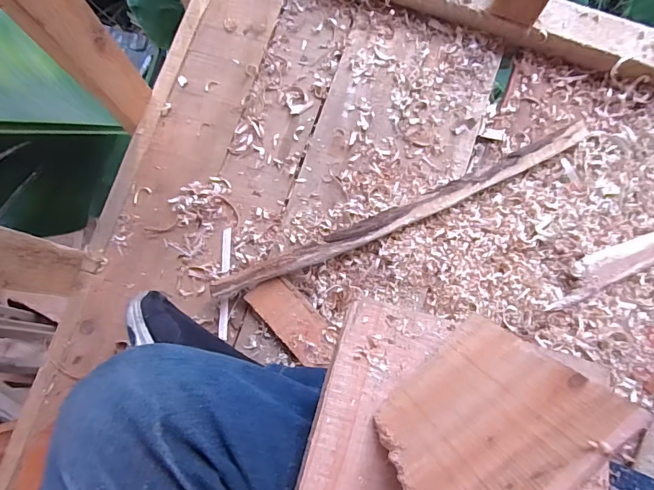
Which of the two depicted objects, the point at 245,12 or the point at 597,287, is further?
the point at 245,12

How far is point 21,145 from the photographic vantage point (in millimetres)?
796

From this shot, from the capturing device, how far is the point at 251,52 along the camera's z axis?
0.516 metres

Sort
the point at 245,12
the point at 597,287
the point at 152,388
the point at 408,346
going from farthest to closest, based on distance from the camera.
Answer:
the point at 245,12 > the point at 597,287 > the point at 408,346 > the point at 152,388

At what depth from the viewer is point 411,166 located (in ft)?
1.645

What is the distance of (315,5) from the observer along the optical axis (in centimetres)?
52.5

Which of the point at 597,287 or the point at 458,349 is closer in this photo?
the point at 458,349

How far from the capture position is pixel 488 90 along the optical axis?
50.9 centimetres

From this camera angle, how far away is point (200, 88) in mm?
512

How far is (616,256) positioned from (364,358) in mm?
322

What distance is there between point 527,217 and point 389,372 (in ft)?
0.901

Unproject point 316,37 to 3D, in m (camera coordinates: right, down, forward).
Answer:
(-0.013, -0.245, 0.522)

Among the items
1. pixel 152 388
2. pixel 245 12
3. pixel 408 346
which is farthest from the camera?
pixel 245 12

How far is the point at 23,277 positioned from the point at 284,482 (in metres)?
0.304

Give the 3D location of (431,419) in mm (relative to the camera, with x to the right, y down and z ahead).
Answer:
(62, 103, 263)

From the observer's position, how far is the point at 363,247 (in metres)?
0.488

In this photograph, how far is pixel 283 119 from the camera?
1.674 ft

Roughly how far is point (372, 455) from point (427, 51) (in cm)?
43.5

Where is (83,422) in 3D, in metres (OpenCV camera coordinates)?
(-0.143, 0.104, 0.261)

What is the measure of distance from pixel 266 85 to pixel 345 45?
0.104 meters

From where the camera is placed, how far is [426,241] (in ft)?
1.578

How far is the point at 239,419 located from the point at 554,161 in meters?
0.427

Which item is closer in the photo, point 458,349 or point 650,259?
point 458,349
